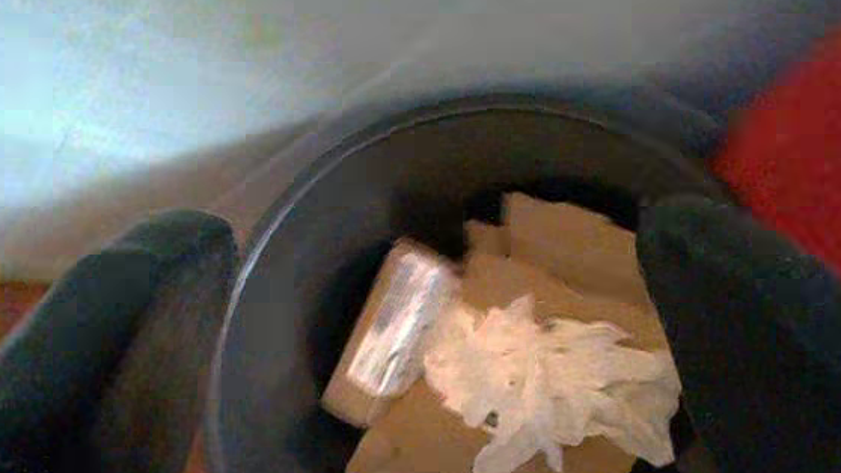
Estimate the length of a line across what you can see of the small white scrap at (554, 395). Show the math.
Real size ~ 8.7 cm
Edges: (548, 325), (561, 471)
Apparent size = sqrt((561 - 548)**2 + (471 - 325)**2) = 147 px
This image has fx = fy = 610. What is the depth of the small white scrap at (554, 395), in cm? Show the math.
Depth = focal length * real size / apparent size = 610 * 8.7 / 147 = 36.1 cm
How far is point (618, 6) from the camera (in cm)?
25.3
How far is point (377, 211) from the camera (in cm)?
35.8
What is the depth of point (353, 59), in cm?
29.7
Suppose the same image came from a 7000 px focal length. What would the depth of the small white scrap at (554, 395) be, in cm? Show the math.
Depth = focal length * real size / apparent size = 7000 * 8.7 / 147 = 414.3 cm
